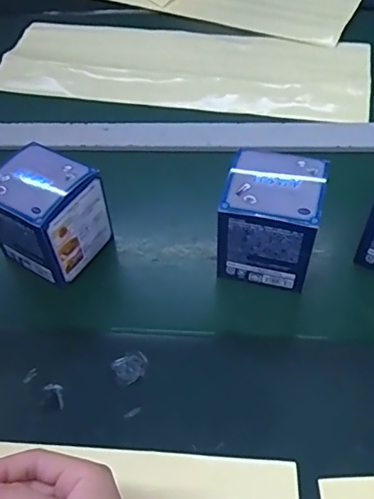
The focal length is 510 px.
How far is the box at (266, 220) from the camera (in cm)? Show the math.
Opposite edges: (281, 153), (257, 284)
Actual size: about 12.0 cm
Size in pixels = sqrt((281 - 257)^2 + (284 - 153)^2) = 133 px
Distance = focal length * actual size / size in pixels = 510 * 12.0 / 133 = 46.0 cm
